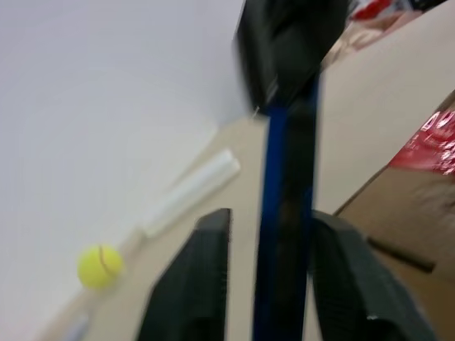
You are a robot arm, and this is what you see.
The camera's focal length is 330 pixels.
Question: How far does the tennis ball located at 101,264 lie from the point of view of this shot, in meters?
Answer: 0.474 meters

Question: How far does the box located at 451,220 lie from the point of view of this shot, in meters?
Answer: 0.131 meters

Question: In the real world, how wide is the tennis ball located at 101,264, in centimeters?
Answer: 6.5 centimeters

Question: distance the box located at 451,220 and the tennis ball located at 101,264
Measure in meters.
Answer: 0.461 meters

